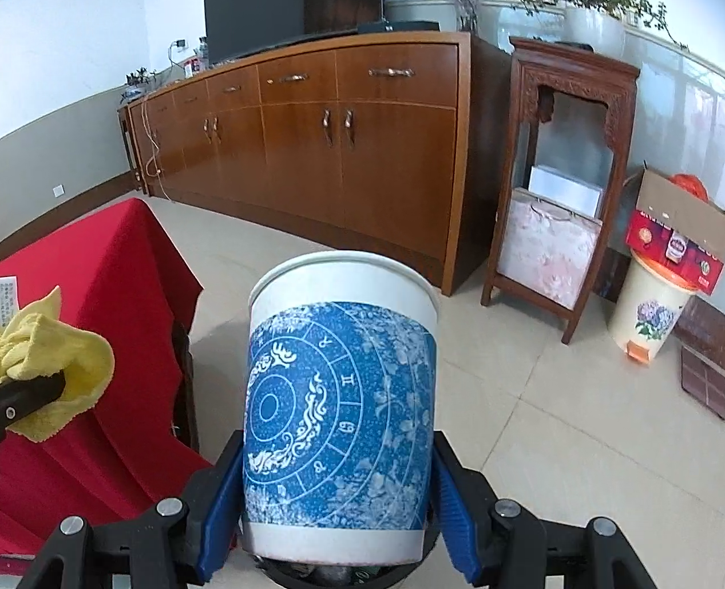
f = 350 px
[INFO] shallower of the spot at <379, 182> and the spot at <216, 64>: The spot at <379, 182>.
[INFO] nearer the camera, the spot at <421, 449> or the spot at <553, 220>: The spot at <421, 449>.
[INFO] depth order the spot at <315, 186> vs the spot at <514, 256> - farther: The spot at <315, 186>.
